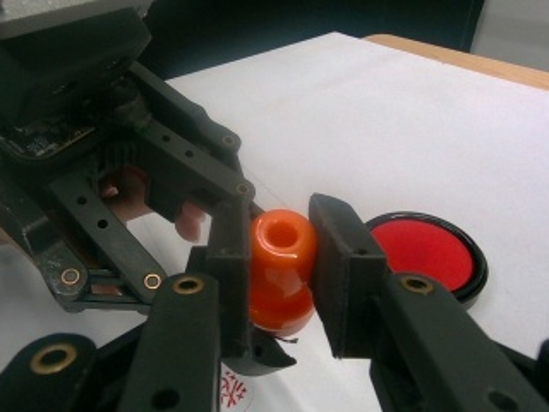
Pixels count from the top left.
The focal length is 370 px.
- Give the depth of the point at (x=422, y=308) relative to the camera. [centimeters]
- 6.2 centimeters.
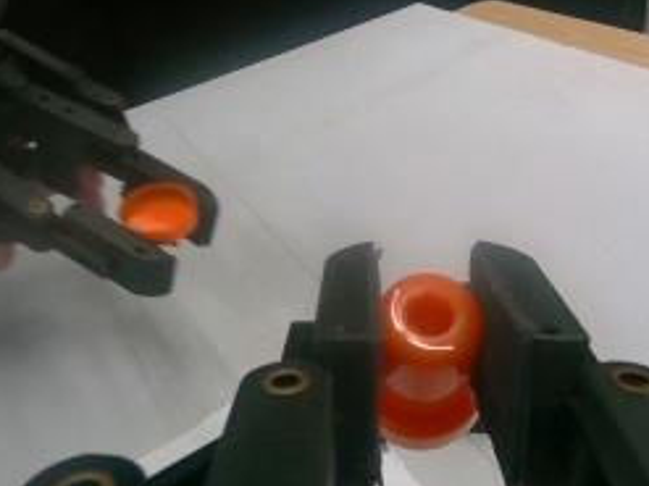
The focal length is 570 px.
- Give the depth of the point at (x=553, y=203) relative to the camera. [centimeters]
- 29.6 centimeters.
